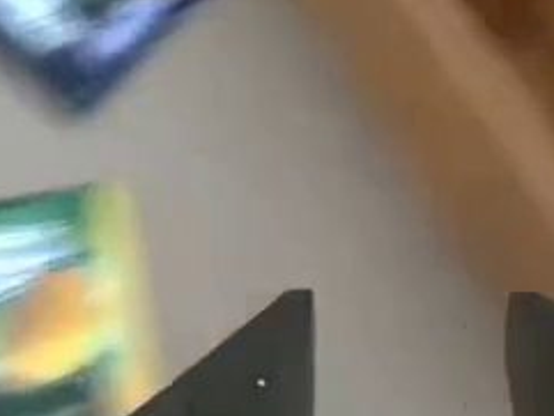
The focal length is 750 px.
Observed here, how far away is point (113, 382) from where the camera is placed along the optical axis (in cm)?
18.7

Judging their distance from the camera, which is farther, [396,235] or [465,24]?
[396,235]

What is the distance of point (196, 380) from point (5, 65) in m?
0.16

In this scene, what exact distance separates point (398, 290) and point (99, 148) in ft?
0.32

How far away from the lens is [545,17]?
252 millimetres

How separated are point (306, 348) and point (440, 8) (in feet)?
0.47

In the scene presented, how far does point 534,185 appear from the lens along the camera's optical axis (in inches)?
7.79

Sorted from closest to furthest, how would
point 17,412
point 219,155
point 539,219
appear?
1. point 17,412
2. point 539,219
3. point 219,155

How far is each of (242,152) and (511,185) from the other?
0.08m

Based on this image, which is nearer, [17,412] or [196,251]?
[17,412]

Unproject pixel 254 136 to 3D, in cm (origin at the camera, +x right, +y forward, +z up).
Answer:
(-0.6, 22.8, 2.2)

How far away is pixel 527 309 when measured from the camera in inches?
3.79

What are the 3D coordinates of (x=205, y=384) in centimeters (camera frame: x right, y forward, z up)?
(-0.7, 7.5, -1.7)

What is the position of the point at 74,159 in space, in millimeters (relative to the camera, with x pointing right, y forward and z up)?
(-54, 209, 13)

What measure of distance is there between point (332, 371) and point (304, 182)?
0.06 m

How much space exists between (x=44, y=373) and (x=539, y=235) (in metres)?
0.13

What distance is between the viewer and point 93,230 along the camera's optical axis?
200 millimetres

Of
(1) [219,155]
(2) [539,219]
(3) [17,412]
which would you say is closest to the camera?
(3) [17,412]

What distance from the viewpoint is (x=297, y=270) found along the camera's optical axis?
217mm

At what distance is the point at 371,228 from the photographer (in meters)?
0.23

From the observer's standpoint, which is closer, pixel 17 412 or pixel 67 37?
pixel 17 412

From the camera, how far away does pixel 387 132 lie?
24.4cm

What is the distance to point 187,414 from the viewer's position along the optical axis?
68 mm
